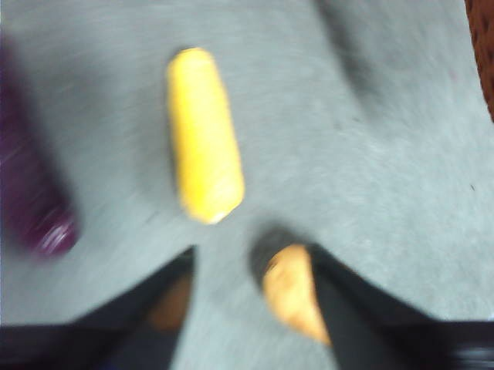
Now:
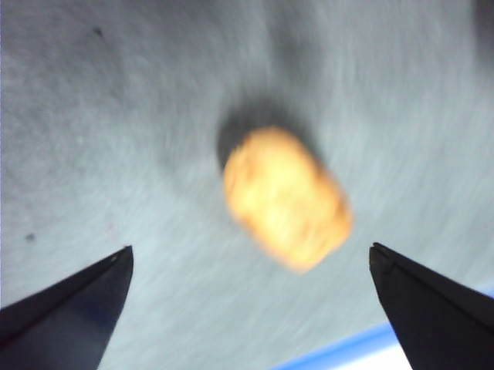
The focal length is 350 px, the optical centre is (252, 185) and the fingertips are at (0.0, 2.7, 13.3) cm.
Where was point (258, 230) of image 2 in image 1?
[305, 325]
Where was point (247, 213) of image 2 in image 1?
[294, 313]
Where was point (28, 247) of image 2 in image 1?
out of view
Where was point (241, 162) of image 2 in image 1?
[277, 276]
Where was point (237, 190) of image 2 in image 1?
[280, 297]
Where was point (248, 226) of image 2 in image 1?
[296, 323]
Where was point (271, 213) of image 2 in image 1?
[311, 307]
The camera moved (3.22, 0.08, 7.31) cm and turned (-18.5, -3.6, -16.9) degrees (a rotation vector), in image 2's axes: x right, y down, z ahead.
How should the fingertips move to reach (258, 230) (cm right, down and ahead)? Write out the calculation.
Match in image 1: (305, 325)
Lens distortion: small
Corrected for the turn = (305, 325) rotated by (18.5, 3.6, 16.9) degrees = (298, 219)
Parallax in x = 298 − 258 = 40 px
Pixels from centre = 298 − 252 = 46 px
Depth = (focal length × move right − pixels from centre × move ahead) / parallax = (350 × 3.22 − 46 × 7.31) / 40 = (1127 − 336.26) / 40 = 790.74 / 40 = 19.8 cm
Right of the camera = (x − centre x) × depth / focal length = (258 − 252) × 19.8 / 350 = 0.3 cm
Down from the camera = (y − centre y) × depth / focal length = (230 − 185) × 19.8 / 350 = 2.5 cm
Offset = (right, down, depth) − fingertips = (0.3, 2.5, 19.8) − (0.0, 2.7, 13.3) = (0.3, -0.2, 6.5) cm
If I closed now, would that point be between the fingertips? no
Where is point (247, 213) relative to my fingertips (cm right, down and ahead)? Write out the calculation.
Match in image 1: (294, 313)
Lens distortion: small
Corrected for the turn = (294, 313) rotated by (18.5, 3.6, 16.9) degrees = (292, 206)
Parallax in x = 292 − 247 = 45 px
Pixels from centre = 292 − 252 = 40 px
Depth = (focal length × move right − pixels from centre × move ahead) / parallax = (350 × 3.22 − 40 × 7.31) / 45 = (1127 − 292.4) / 45 = 834.6 / 45 = 18.5 cm
Right of the camera = (x − centre x) × depth / focal length = (247 − 252) × 18.5 / 350 = -0.3 cm
Down from the camera = (y − centre y) × depth / focal length = (213 − 185) × 18.5 / 350 = 1.5 cm
Offset = (right, down, depth) − fingertips = (-0.3, 1.5, 18.5) − (0.0, 2.7, 13.3) = (-0.3, -1.2, 5.2) cm
If I closed now, would that point be between the fingertips? no
